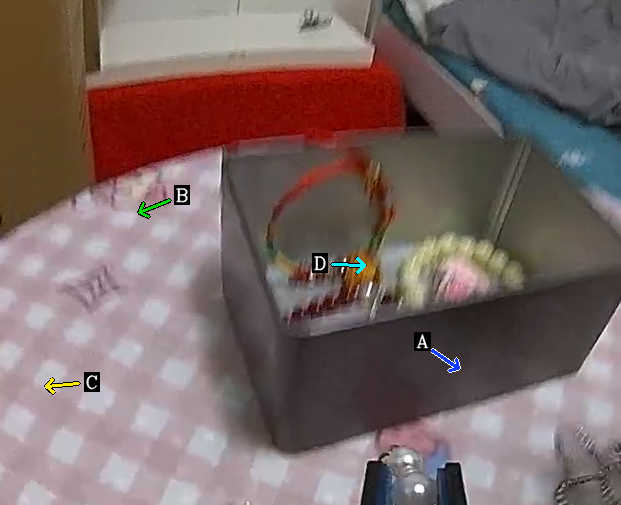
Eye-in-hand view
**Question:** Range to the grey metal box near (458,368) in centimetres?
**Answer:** Looks like 19.7 cm.

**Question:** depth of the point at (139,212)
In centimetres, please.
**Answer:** Roughly 29.6 cm from the viewpoint.

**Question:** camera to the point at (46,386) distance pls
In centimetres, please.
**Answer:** It's 21.3 cm away.

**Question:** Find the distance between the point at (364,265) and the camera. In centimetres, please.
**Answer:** The point at (364,265) sits about 26.2 cm away.

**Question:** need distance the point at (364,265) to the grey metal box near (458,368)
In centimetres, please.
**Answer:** The distance is about 7.8 cm.

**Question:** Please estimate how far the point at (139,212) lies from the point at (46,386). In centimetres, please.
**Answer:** It comes to 11.0 cm.

